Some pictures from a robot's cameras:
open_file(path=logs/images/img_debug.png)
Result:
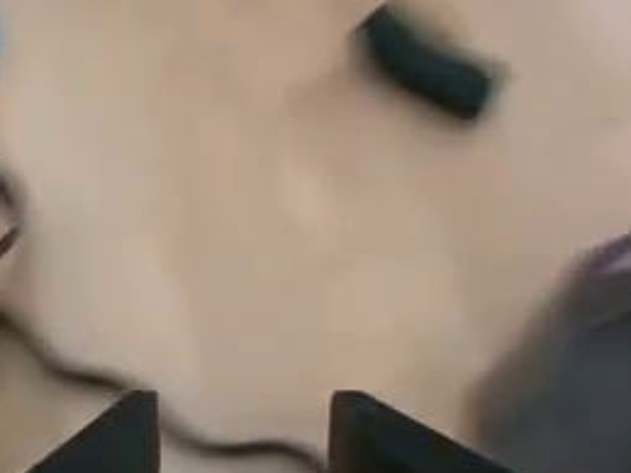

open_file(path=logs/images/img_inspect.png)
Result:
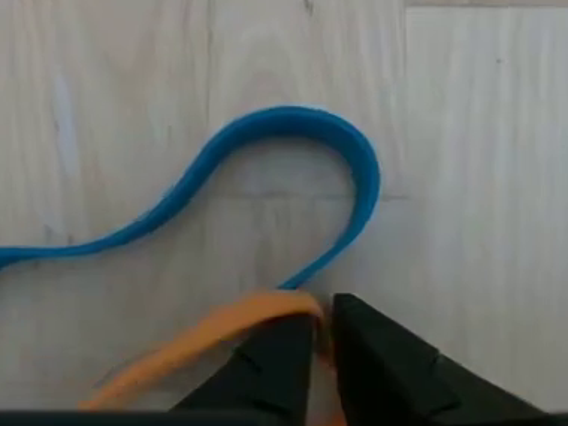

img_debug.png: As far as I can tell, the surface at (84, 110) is twenty-nine centimetres from the camera.
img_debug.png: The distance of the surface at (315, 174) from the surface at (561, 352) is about ten centimetres.
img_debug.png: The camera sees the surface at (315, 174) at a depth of twenty-nine centimetres.
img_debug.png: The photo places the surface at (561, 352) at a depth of twenty-eight centimetres.
